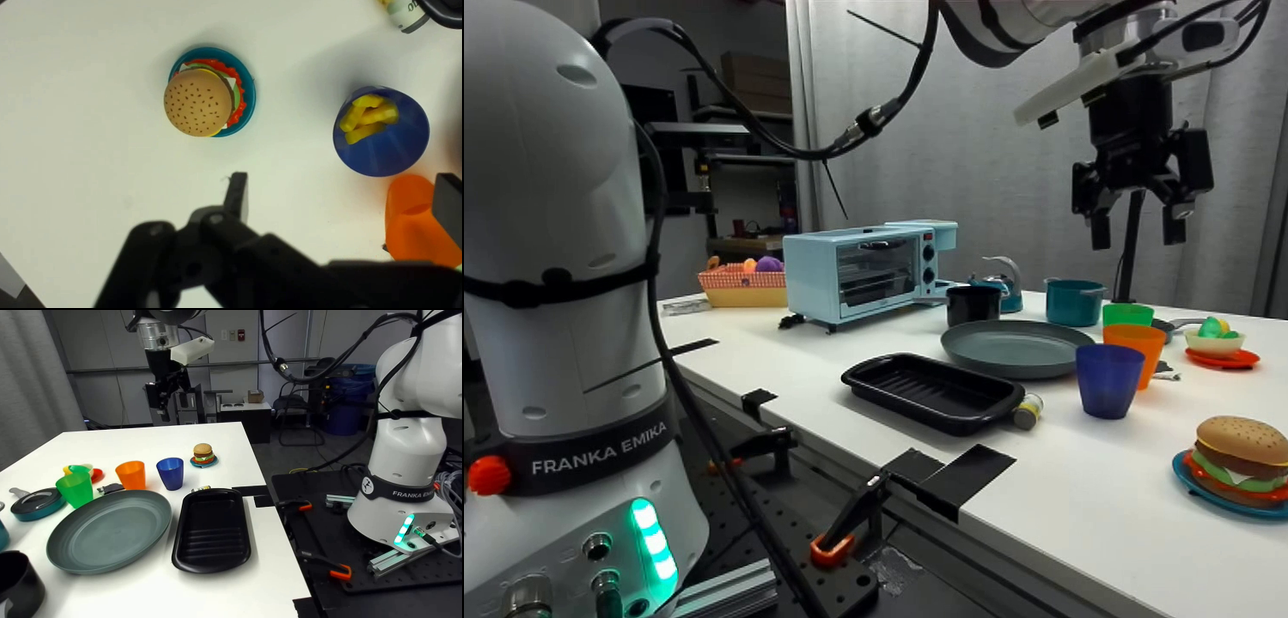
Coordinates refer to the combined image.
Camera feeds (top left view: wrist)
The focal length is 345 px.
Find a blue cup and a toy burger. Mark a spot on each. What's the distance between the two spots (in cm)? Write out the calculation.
Blue cup: pixel (388, 155), depth: about 32.4 cm
Toy burger: pixel (198, 103), depth: about 31.8 cm
Gap in the image plane: about 18.4 cm
Depth gap = 32.4 - 31.8 = 0.6 cm
Total distance = sqrt(gap in the image plane^2 + depth gap^2) = sqrt(18.4^2 + 0.6^2) = 18.4 cm
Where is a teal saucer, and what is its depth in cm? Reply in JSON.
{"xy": [250, 89], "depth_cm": 36.2}
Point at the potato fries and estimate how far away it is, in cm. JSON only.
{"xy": [378, 114], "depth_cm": 32.9}
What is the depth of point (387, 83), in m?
0.351
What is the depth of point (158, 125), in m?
0.410
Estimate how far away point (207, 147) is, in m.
0.410
